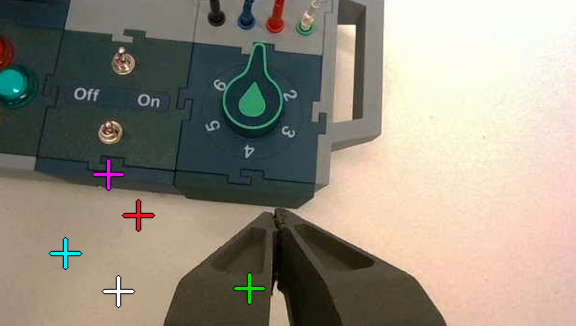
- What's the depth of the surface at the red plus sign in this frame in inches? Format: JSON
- {"estimate_in": 14.0}
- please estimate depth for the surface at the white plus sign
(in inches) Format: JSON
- {"estimate_in": 13.5}
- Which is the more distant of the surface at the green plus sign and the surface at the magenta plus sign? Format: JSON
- {"estimate": "surface at the magenta plus sign"}
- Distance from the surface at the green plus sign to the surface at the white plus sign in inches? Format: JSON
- {"estimate_in": 12.2}
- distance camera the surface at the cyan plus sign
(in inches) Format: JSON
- {"estimate_in": 13.5}
